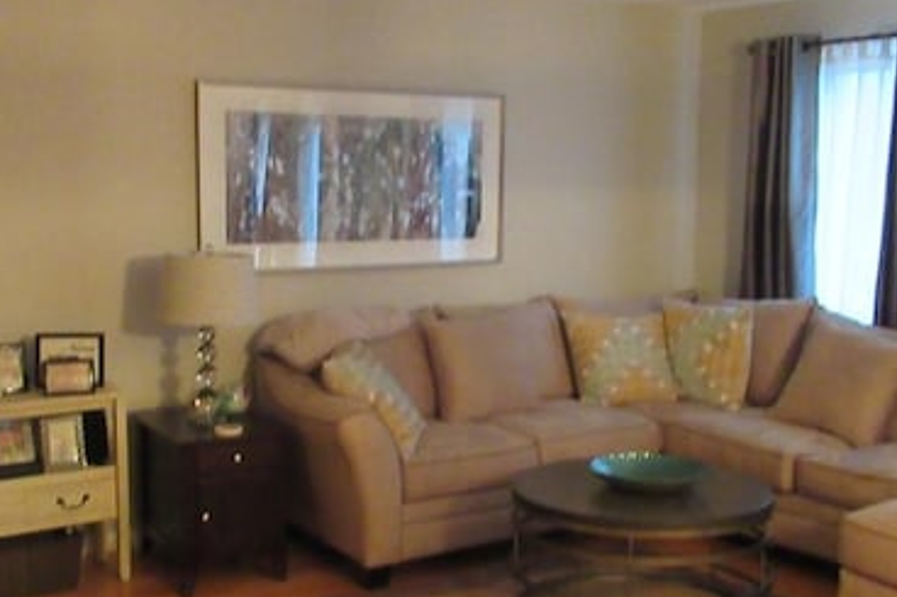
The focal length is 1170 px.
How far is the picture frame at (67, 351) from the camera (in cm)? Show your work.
Endpoints: (33, 359), (105, 359)
True span: about 25.9 cm
Span in the image = 105 - 33 = 72 px
Distance from the camera = focal length * true span / span in the image = 1170 * 25.9 / 72 = 420.9 cm
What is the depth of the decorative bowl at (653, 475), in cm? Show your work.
Endpoints: (588, 465), (702, 473)
True span: about 36.3 cm
Span in the image = sqrt((702 - 588)^2 + (473 - 465)^2) = 114 px
Distance from the camera = focal length * true span / span in the image = 1170 * 36.3 / 114 = 372.6 cm
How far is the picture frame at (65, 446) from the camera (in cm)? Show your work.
Endpoints: (60, 416), (65, 470)
True span: about 19.3 cm
Span in the image = sqrt((65 - 60)^2 + (470 - 416)^2) = 54 px
Distance from the camera = focal length * true span / span in the image = 1170 * 19.3 / 54 = 418.2 cm
